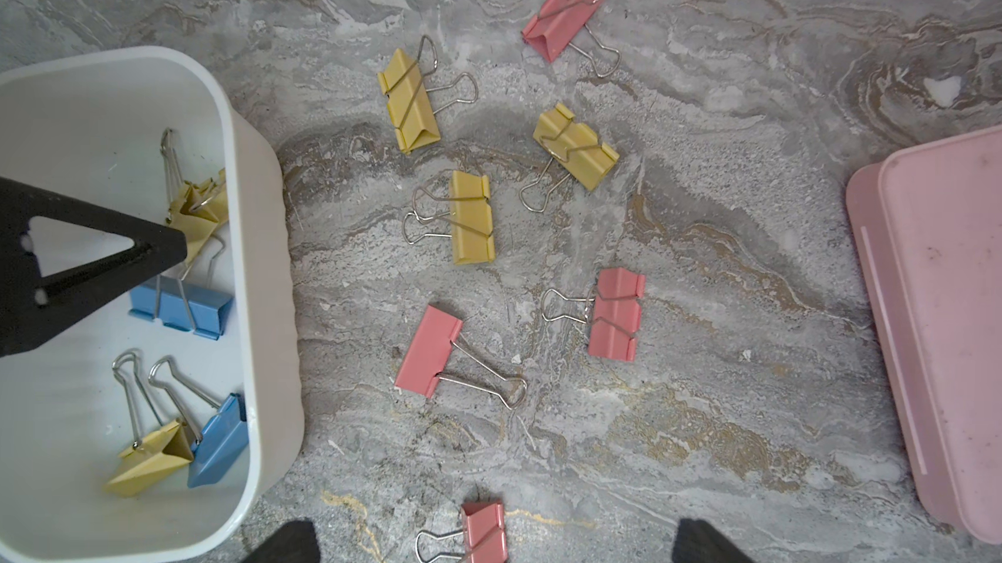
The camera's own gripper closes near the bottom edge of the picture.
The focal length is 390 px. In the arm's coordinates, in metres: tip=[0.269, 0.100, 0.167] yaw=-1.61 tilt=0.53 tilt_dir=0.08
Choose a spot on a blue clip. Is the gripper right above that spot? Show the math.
Blue clip: at (179, 307)
Going straight down, the gripper lands at: (518, 417)
Offset right in the image ≈ -0.215 m
Offset up in the image ≈ 0.063 m
Image right, in the arm's axes = (cos(yaw), sin(yaw)) = (cos(-1.61), sin(-1.61)) = (-0.039, -0.999)
Image up, in the arm's axes = (-sin(yaw), cos(yaw)) = (0.999, -0.039)
Move = offset right × image right + offset up × image up = -0.215 × (-0.039, -0.999) + 0.063 × (0.999, -0.039) = (0.071, 0.212) m
Goal = tip + move = (0.269, 0.100) + (0.071, 0.212) = (0.340, 0.312) m
Distance to move = √(0.071² + 0.212²) = 0.224 m
Lined up (within 0.02 m)? 0.224 ≥ 0.02, so no
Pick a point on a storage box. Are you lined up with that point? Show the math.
Storage box: at (275, 334)
Going straight down, the gripper lands at: (518, 417)
Offset right in the image ≈ -0.138 m
Offset up in the image ≈ 0.048 m
Image right, in the arm's axes = (cos(yaw), sin(yaw)) = (cos(-1.61), sin(-1.61)) = (-0.039, -0.999)
Image up, in the arm's axes = (-sin(yaw), cos(yaw)) = (0.999, -0.039)
Move = offset right × image right + offset up × image up = -0.138 × (-0.039, -0.999) + 0.048 × (0.999, -0.039) = (0.053, 0.136) m
Goal = tip + move = (0.269, 0.100) + (0.053, 0.136) = (0.322, 0.236) m
Distance to move = √(0.053² + 0.136²) = 0.146 m
Lined up (within 0.02 m)? 0.146 ≥ 0.02, so no
